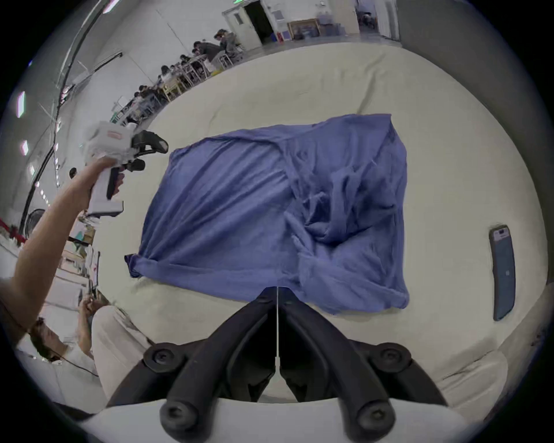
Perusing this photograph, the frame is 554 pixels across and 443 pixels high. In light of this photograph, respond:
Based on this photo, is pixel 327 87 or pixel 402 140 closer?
pixel 402 140

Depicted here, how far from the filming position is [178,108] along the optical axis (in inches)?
28.96

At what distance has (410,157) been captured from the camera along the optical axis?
0.20 metres

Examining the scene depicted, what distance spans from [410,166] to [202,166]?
0.41 metres

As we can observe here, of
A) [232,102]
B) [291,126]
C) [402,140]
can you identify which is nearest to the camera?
[402,140]

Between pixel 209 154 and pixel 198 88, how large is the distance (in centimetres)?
98.3

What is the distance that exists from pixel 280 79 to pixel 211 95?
375mm

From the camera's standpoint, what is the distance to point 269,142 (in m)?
0.31

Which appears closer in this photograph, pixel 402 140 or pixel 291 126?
pixel 402 140

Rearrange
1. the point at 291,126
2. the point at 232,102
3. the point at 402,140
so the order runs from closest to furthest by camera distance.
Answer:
the point at 402,140
the point at 291,126
the point at 232,102

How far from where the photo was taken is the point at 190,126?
48.3 cm

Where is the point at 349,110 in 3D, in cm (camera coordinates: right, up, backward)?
(15.2, 23.4, -27.2)

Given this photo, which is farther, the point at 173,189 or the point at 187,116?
the point at 187,116

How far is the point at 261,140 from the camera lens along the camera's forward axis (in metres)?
0.32

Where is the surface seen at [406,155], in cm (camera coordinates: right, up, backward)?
(21.8, 11.2, -20.7)

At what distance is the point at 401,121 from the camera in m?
0.23

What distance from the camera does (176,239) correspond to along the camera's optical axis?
29.7 centimetres

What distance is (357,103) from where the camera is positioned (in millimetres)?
275

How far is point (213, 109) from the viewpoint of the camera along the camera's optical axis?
47.2 centimetres

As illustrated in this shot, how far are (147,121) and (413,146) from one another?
22.653 ft

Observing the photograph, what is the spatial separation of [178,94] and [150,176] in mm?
5738

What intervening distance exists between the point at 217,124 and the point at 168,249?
1.203 ft

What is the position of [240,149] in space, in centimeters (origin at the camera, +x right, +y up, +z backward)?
(-8.0, 15.6, -32.9)
